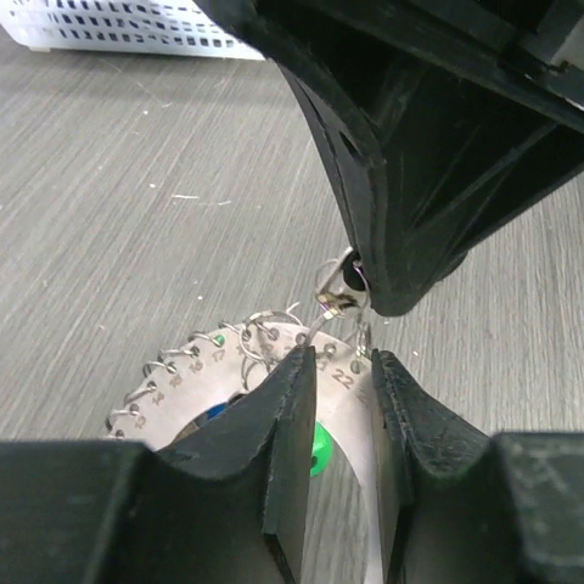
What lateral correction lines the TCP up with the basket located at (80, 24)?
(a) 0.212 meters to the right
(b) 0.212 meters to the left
(b) 0.212 meters to the left
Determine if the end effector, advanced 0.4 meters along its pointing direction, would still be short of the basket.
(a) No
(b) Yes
(a) No
